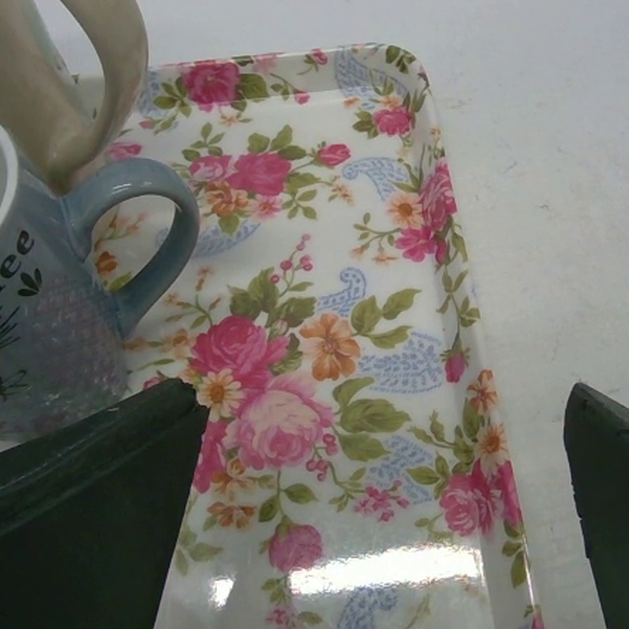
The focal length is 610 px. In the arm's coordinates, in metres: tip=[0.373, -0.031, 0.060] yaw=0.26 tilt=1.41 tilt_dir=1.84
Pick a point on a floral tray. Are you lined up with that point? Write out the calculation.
Floral tray: pixel (353, 543)
Going straight down, the gripper lands at: (385, 458)
Error right in the picture ≈ -0.009 m
Error up in the picture ≈ -0.027 m
Picture right, in the arm's axes = (cos(yaw), sin(yaw)) = (cos(0.26), sin(0.26)) = (0.966, 0.257)
Picture up, in the arm's axes = (-sin(yaw), cos(yaw)) = (-0.257, 0.966)
Move = error right * picture right + error up * picture up = -0.009 * (0.966, 0.257) + (-0.027) * (-0.257, 0.966) = (-0.002, -0.028) m
Target = tip + move = (0.373, -0.031) + (-0.002, -0.028) = (0.371, -0.059) m
Distance to move = sqrt((-0.002)^2 + (-0.028)^2) = 0.028 m
Lined up (within 0.02 m)? 0.028 >= 0.02, so no
